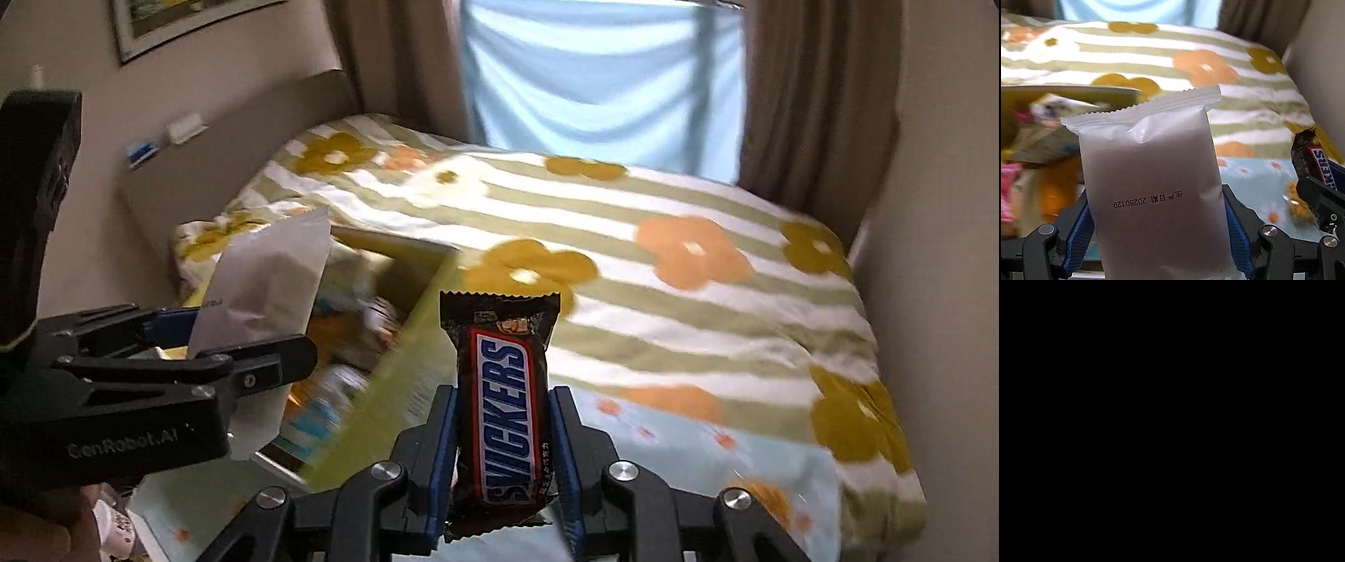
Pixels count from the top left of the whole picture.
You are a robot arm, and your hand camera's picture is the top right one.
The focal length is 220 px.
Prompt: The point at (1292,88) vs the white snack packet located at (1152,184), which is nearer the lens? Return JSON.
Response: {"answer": "white snack packet located at (1152,184)"}

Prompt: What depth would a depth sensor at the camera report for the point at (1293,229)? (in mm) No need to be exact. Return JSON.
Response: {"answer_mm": 346}

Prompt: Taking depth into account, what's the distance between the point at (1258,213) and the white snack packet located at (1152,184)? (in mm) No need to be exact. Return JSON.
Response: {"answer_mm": 338}

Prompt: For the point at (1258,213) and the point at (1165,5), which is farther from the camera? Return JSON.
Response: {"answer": "point at (1165,5)"}

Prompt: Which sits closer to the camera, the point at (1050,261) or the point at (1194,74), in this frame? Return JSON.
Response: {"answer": "point at (1050,261)"}

